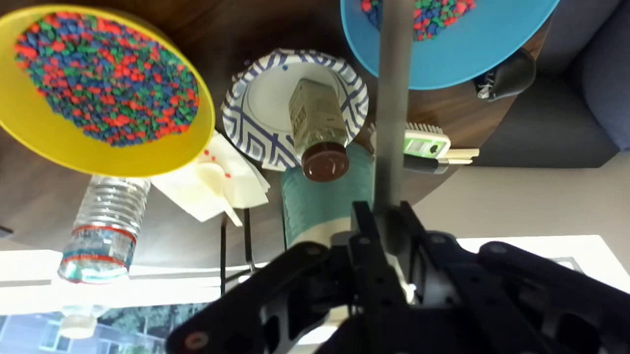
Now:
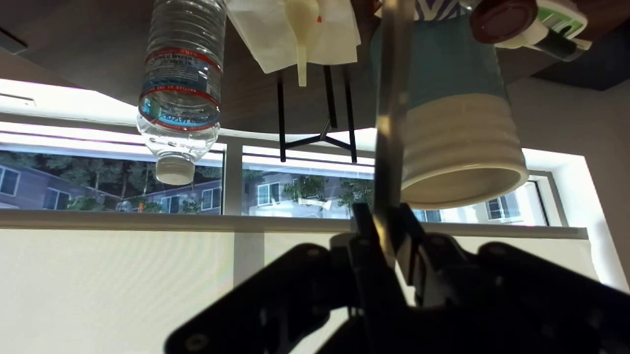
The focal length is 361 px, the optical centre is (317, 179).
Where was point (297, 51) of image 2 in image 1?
[219, 201]
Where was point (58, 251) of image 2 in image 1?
out of view
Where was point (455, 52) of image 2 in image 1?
[326, 186]
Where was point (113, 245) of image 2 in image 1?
out of view
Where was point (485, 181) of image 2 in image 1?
hidden
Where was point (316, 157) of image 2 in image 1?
hidden
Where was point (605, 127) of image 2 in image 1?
[614, 204]
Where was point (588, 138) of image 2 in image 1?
[599, 219]
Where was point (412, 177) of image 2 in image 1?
hidden
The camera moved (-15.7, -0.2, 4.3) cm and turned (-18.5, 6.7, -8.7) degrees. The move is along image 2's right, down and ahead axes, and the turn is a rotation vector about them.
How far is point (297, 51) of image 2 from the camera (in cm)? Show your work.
In image 1: (219, 201)
Lens distortion: small
With the camera's turn undone = (219, 201) rotated by (18.5, -6.7, 8.7) degrees = (174, 61)
Disparity in x = 174 − 297 = -123 px
Pixels from centre = 174 − 317 = -143 px
Depth = (focal length × move right − pixels from centre × move ahead) ÷ disparity = (361 × (-15.7) − (-143) × 4.3) ÷ (-123) = (-5667.7 − (-614.9)) ÷ (-123) = -5052.8 ÷ (-123) = 41.1 cm
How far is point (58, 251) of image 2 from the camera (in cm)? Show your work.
In image 1: out of view, so can't triangulate
Depth by eye ≈ 72.4 cm
